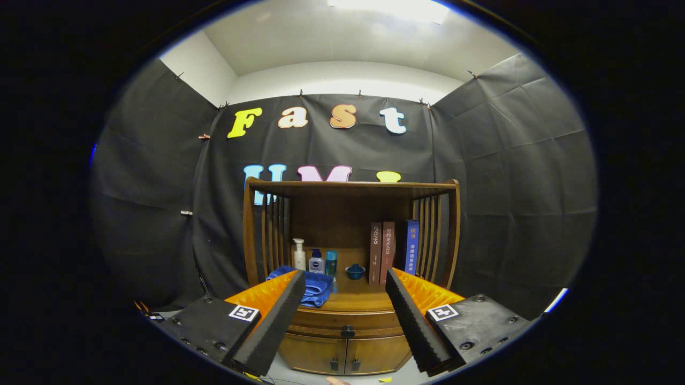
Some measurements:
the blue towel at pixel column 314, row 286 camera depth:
41.8 cm
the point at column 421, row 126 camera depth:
119.7 cm
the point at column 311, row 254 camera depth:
69.9 cm
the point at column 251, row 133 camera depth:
112.6 cm
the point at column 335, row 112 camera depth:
120.1 cm
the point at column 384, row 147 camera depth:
113.6 cm
